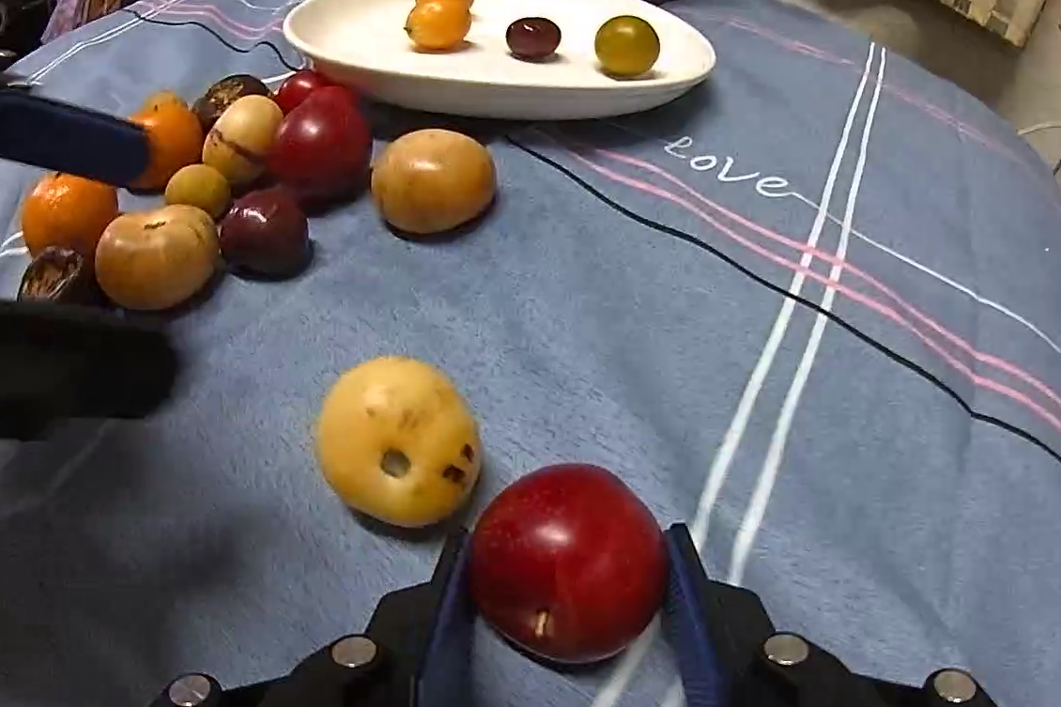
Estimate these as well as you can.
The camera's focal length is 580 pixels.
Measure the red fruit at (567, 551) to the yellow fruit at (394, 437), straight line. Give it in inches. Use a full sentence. Measured in 3D, the distance from the red fruit at (567, 551) to the yellow fruit at (394, 437) is 1.6 inches.
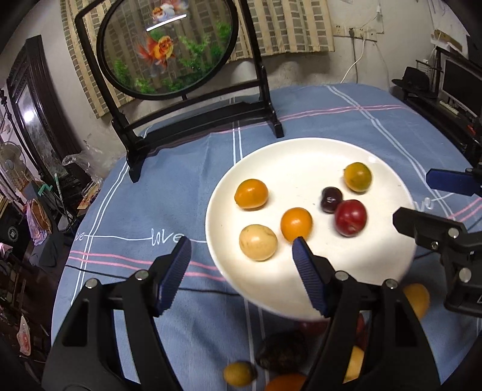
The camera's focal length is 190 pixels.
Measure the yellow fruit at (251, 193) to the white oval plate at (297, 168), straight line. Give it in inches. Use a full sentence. Measured in 3D, the distance from the yellow fruit at (251, 193) to the white oval plate at (297, 168) is 3.6 inches.
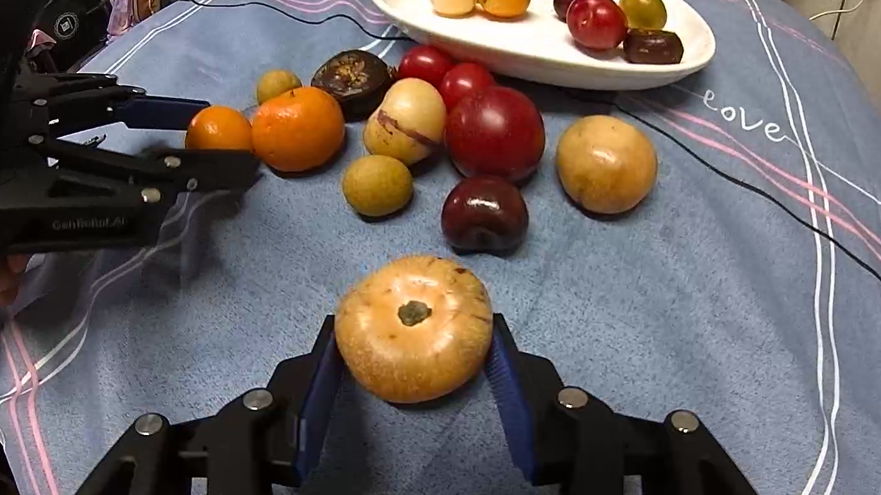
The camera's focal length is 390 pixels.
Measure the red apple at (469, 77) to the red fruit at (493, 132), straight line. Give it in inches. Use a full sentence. Measured in 3D, the distance from the red apple at (469, 77) to the red fruit at (493, 132) is 1.9 inches.
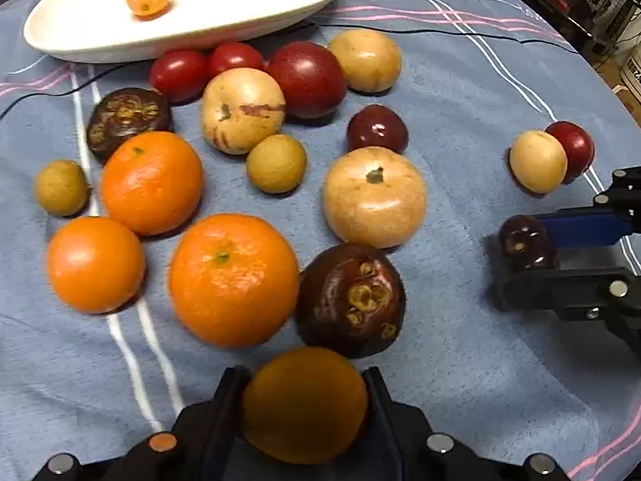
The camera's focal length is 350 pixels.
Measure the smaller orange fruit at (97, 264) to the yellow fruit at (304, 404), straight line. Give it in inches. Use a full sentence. Measured in 3D, the distance from the smaller orange fruit at (97, 264) to the yellow fruit at (304, 404) is 3.3 inches.
